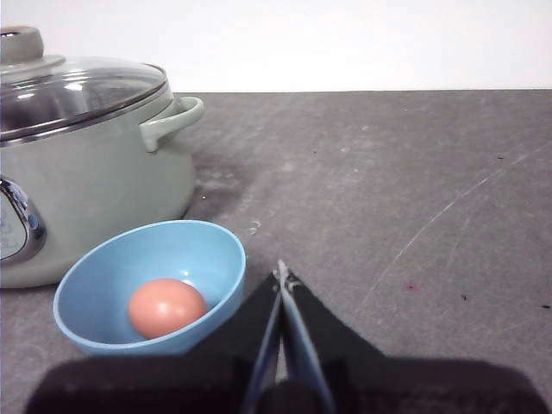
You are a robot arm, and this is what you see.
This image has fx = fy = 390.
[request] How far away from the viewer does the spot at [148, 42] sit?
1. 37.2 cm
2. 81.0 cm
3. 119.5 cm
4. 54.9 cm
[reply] 2
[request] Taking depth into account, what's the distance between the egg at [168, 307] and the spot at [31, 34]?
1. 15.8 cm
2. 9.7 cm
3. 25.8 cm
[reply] 3
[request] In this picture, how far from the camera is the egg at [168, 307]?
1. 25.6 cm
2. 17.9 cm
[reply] 1
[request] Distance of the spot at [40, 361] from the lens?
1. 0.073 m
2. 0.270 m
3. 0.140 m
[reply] 2
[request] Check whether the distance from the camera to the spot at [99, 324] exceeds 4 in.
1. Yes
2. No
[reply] 1
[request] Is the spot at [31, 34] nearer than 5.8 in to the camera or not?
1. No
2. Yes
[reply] 1
